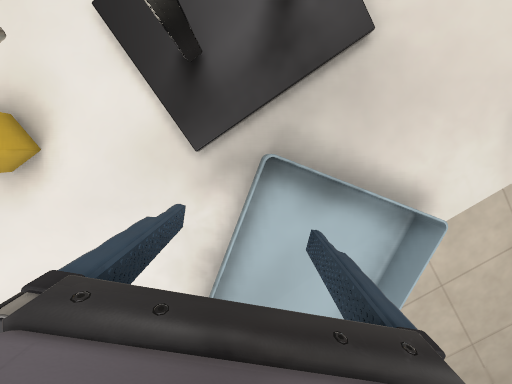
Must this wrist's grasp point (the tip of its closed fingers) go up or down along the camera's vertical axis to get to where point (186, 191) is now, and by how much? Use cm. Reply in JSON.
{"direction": "up", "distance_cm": 3.8}

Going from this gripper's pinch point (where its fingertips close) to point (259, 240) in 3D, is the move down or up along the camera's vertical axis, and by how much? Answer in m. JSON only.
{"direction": "down", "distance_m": 0.028}

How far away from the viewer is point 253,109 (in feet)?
0.746

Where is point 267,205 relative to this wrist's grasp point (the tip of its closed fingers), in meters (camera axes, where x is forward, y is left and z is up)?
(0.054, -0.024, 0.020)

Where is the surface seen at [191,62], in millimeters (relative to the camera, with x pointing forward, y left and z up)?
(216, 70, 141)

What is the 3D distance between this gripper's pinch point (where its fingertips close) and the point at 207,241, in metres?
0.092

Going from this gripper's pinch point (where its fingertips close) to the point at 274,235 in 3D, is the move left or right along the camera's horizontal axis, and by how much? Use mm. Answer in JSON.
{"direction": "right", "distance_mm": 33}

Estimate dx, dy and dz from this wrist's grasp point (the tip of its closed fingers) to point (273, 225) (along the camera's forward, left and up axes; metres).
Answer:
(0.060, -0.032, -0.007)

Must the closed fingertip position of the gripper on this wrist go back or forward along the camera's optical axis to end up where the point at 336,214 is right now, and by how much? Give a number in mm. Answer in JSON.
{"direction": "forward", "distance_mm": 59}

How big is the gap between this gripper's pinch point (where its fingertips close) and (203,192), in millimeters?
87

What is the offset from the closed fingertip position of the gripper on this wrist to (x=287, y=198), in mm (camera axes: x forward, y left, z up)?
(53, -49, 29)

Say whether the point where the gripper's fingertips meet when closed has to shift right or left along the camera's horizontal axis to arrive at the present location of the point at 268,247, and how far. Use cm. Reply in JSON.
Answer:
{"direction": "right", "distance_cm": 2.6}

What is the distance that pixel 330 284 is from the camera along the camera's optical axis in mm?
147

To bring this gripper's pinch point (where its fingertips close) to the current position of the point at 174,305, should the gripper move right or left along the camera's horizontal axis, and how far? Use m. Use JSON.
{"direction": "left", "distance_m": 0.018}

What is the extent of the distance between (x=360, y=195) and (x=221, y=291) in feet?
0.757

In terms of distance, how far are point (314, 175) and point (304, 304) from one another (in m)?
0.188

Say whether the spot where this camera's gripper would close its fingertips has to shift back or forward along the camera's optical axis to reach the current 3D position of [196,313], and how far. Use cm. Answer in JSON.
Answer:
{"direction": "back", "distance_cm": 14.2}

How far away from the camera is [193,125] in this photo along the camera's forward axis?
0.752ft

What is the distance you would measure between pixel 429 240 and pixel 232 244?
9.05 inches

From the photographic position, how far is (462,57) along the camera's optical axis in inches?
9.18
